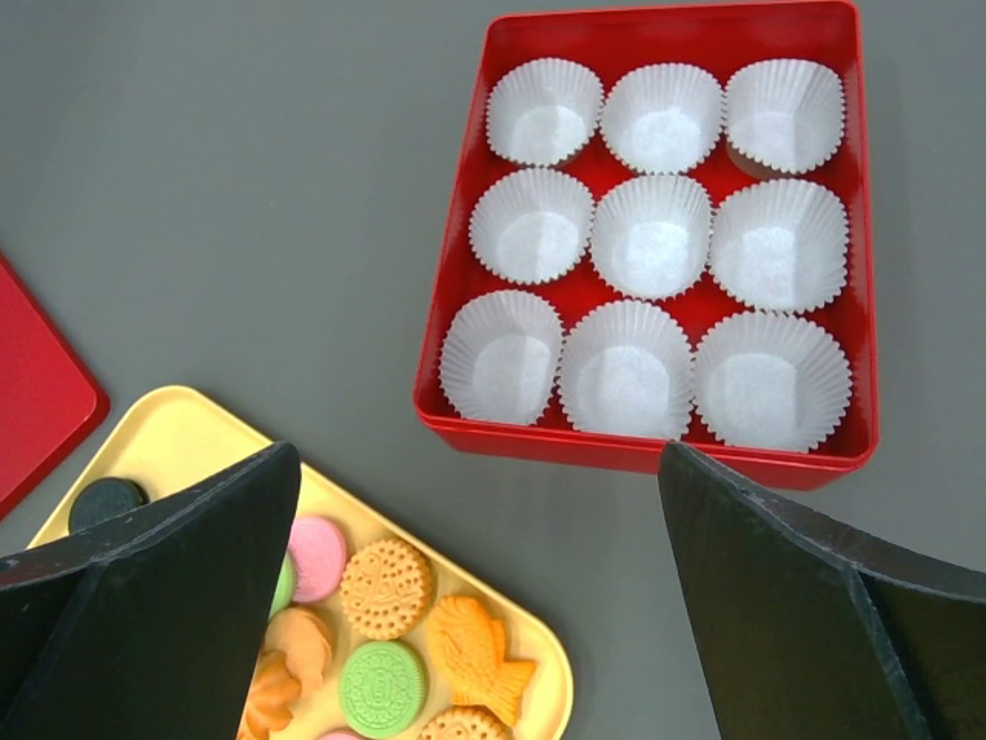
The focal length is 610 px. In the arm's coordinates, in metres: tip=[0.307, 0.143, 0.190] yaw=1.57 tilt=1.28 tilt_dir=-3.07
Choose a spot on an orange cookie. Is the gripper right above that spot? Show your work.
Orange cookie: pixel (385, 586)
Spot straight below the gripper: (551, 545)
Offset right in the picture ≈ -0.083 m
Offset up in the picture ≈ -0.021 m
Picture right, in the arm's axes = (cos(yaw), sin(yaw)) = (cos(1.57), sin(1.57)) = (0.001, 1.000)
Picture up, in the arm's axes = (-sin(yaw), cos(yaw)) = (-1.000, 0.001)
Move = offset right * picture right + offset up * picture up = -0.083 * (0.001, 1.000) + (-0.021) * (-1.000, 0.001) = (0.021, -0.083) m
New position = tip + move = (0.307, 0.143) + (0.021, -0.083) = (0.328, 0.060) m
Length of the move = sqrt(0.021^2 + (-0.083)^2) = 0.086 m
Lined up (within 0.02 m)? 0.086 >= 0.02, so no
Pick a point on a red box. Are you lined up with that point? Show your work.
Red box: pixel (720, 39)
Spot straight below the gripper: (551, 545)
Offset right in the picture ≈ 0.113 m
Offset up in the picture ≈ 0.277 m
Picture right, in the arm's axes = (cos(yaw), sin(yaw)) = (cos(1.57), sin(1.57)) = (0.001, 1.000)
Picture up, in the arm's axes = (-sin(yaw), cos(yaw)) = (-1.000, 0.001)
Move = offset right * picture right + offset up * picture up = 0.113 * (0.001, 1.000) + 0.277 * (-1.000, 0.001) = (-0.277, 0.113) m
New position = tip + move = (0.307, 0.143) + (-0.277, 0.113) = (0.030, 0.256) m
Length of the move = sqrt((-0.277)^2 + 0.113^2) = 0.299 m
Lined up (within 0.02 m)? 0.299 >= 0.02, so no
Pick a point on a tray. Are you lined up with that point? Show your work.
Tray: pixel (176, 438)
Spot straight below the gripper: (551, 545)
Offset right in the picture ≈ -0.227 m
Offset up in the picture ≈ 0.066 m
Picture right, in the arm's axes = (cos(yaw), sin(yaw)) = (cos(1.57), sin(1.57)) = (0.001, 1.000)
Picture up, in the arm's axes = (-sin(yaw), cos(yaw)) = (-1.000, 0.001)
Move = offset right * picture right + offset up * picture up = -0.227 * (0.001, 1.000) + 0.066 * (-1.000, 0.001) = (-0.066, -0.227) m
New position = tip + move = (0.307, 0.143) + (-0.066, -0.227) = (0.241, -0.084) m
Length of the move = sqrt((-0.066)^2 + (-0.227)^2) = 0.236 m
Lined up (within 0.02 m)? 0.236 >= 0.02, so no
